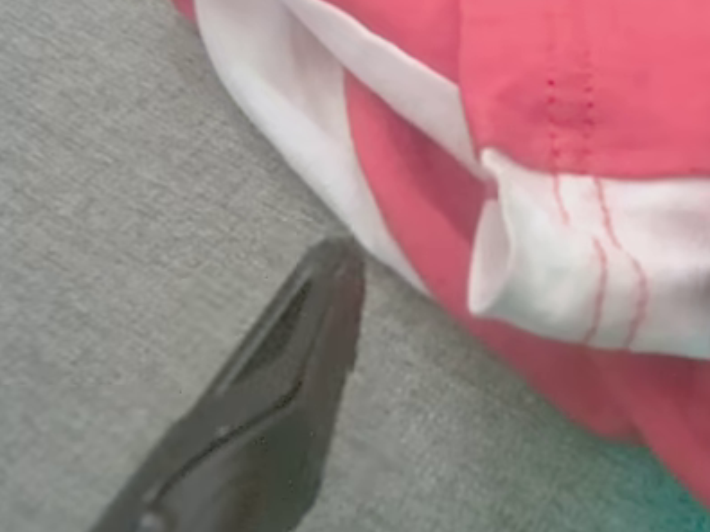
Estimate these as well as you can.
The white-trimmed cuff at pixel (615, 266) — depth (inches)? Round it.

Approx. 4 in.

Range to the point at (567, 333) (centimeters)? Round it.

Approx. 10 cm.

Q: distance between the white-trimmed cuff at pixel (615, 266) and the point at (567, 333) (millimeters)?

Approx. 10 mm.

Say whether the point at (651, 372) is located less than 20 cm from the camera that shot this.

Yes.

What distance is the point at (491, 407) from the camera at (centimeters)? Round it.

Approx. 12 cm.

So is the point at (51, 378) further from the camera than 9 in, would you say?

No.

